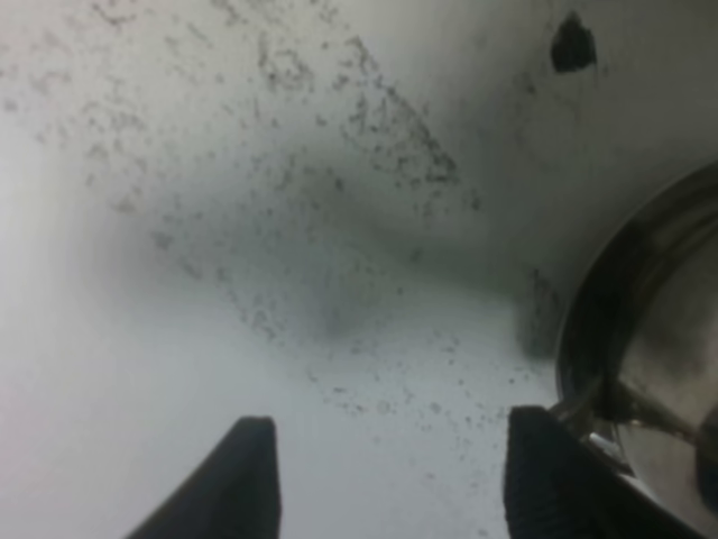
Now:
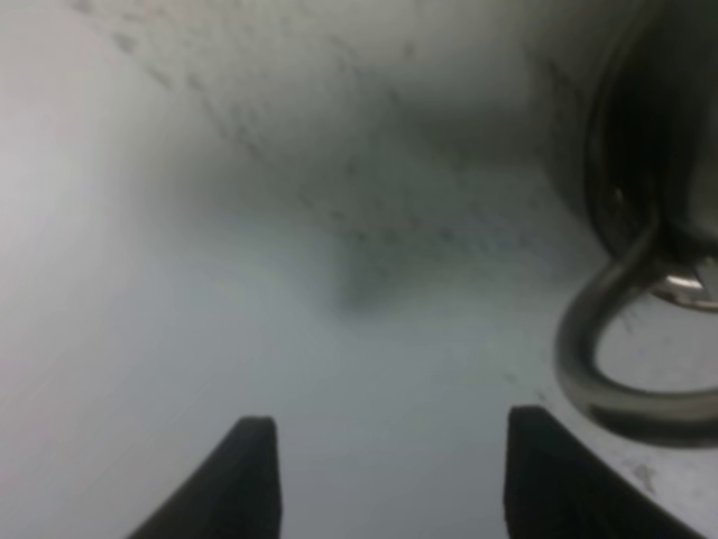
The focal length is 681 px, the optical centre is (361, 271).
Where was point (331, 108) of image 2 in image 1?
[345, 302]
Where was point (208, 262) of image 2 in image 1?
[216, 431]
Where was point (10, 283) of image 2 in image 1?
[22, 451]
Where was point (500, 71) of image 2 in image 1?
[493, 277]
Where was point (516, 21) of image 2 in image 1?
[510, 239]
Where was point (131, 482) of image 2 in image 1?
out of view
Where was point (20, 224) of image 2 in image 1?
[41, 398]
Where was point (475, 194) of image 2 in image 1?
[463, 375]
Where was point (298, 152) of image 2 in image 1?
[312, 337]
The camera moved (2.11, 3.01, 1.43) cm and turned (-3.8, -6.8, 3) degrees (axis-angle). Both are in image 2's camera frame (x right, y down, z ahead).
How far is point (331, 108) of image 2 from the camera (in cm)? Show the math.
Match in image 1: (345, 302)
Lens distortion: small
Corrected for the turn = (345, 302) rotated by (3.8, 6.8, -3) degrees = (426, 255)
Shift in y = 255 − 108 = 147 px
Pixels from centre = 255 − 271 = -16 px
Depth = (focal length × move down − pixels from centre × move ahead) / shift = (681 × 3.01 − (-16) × 1.43) / 147 = (2049.81 − (-22.88)) / 147 = 2072.69 / 147 = 14.1 cm
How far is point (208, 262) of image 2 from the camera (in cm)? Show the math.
Match in image 1: (216, 431)
Lens distortion: small
Corrected for the turn = (216, 431) rotated by (3.8, 6.8, -3) degrees = (307, 387)
Shift in y = 387 − 262 = 125 px
Pixels from centre = 387 − 271 = 116 px
Depth = (focal length × move down − pixels from centre × move ahead) / shift = (681 × 3.01 − 116 × 1.43) / 125 = (2049.81 − 165.88) / 125 = 1883.93 / 125 = 15.1 cm
